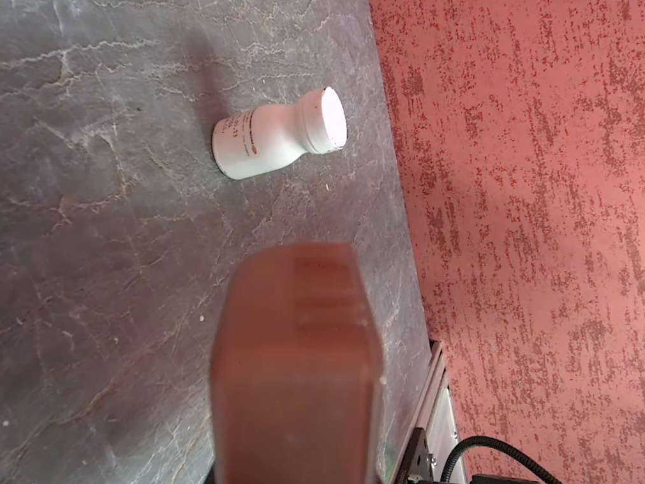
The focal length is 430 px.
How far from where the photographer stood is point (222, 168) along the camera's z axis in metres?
0.25

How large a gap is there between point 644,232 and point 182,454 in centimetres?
64.2

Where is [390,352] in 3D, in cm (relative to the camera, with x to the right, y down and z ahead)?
(7.4, 11.6, 50.0)

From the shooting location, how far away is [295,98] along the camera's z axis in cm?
36.0

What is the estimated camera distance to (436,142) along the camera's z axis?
2.227 ft

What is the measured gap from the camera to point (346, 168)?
0.45 meters

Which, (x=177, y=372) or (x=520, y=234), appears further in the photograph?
(x=520, y=234)

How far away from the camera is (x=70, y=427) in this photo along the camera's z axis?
0.15 m

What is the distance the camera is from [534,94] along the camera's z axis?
2.027 ft

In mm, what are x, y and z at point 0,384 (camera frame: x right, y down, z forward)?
(-104, 43, 132)

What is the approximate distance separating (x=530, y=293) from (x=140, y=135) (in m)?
0.63

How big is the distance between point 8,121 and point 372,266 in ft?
1.25

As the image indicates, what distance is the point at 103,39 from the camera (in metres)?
0.18

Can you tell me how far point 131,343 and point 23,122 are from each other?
0.09m

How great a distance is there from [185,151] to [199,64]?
5.6 cm

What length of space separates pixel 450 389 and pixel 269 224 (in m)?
0.57

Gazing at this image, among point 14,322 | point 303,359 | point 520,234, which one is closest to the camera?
point 303,359

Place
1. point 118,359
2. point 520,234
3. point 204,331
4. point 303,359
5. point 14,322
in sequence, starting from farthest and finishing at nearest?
point 520,234 → point 204,331 → point 118,359 → point 14,322 → point 303,359

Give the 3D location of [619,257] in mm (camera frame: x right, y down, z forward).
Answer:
(400, 18, 619)

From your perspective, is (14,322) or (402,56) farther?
(402,56)

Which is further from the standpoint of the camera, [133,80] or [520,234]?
[520,234]

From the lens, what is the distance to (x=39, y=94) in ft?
0.51

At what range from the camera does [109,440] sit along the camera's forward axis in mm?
165
